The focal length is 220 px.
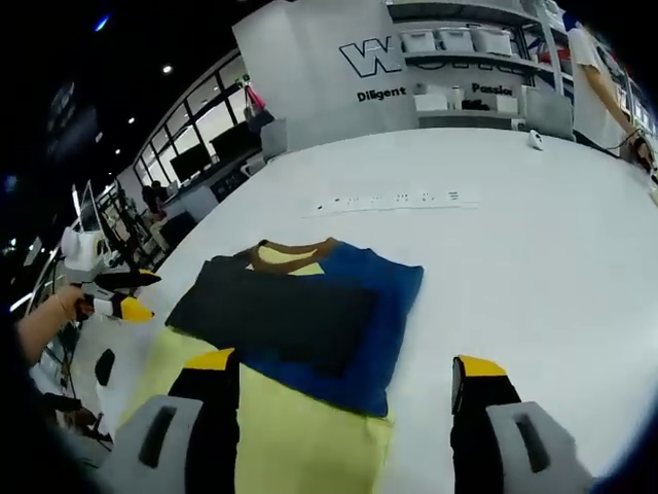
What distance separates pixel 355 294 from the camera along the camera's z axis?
205 millimetres

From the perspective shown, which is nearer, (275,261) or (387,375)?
(387,375)

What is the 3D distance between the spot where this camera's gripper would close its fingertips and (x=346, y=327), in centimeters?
5.3

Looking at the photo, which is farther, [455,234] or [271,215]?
[271,215]

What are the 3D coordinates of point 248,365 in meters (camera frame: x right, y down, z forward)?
(-0.092, 0.106, 0.180)

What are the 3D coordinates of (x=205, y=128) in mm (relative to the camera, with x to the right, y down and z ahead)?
(-2564, -2427, 2901)

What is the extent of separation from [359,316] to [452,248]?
0.132m

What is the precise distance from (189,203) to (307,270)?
2.337 metres

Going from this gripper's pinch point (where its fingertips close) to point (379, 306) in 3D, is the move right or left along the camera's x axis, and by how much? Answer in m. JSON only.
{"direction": "right", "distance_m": 0.022}

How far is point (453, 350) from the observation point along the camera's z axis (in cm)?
14.4

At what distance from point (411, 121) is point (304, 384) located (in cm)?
255.9

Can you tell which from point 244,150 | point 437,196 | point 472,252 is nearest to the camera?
point 472,252

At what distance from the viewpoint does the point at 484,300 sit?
16.5cm

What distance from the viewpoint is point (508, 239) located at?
0.668ft

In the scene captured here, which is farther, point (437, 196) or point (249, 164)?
point (249, 164)

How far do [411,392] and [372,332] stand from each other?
59 mm

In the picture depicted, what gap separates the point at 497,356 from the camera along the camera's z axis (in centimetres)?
12.5

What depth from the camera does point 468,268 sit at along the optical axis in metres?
0.197

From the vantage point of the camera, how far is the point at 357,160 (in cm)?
54.9

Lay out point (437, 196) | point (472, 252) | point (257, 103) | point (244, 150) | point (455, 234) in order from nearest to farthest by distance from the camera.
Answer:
point (472, 252), point (455, 234), point (437, 196), point (257, 103), point (244, 150)

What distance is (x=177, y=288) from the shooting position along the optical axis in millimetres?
339

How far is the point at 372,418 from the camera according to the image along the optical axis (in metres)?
0.117

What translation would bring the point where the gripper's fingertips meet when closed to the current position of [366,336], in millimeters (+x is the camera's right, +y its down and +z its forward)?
(8, 8, 40)

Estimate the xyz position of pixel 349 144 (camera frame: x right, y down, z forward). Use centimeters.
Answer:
(2.5, -42.7, 73.7)

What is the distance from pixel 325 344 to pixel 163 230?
2860 mm

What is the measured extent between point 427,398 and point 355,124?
2.599m

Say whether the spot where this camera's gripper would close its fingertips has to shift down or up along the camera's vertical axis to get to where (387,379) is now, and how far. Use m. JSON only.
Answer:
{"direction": "down", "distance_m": 0.030}
